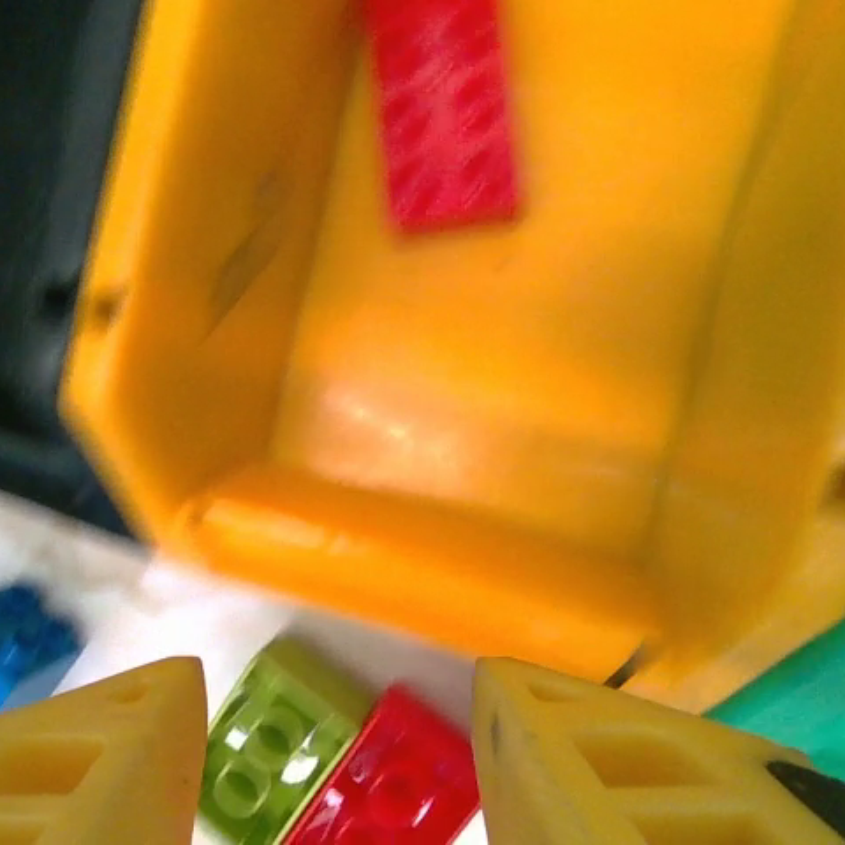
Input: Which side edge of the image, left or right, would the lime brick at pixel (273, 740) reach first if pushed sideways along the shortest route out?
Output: left
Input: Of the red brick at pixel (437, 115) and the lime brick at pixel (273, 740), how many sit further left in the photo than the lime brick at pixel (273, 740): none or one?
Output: none
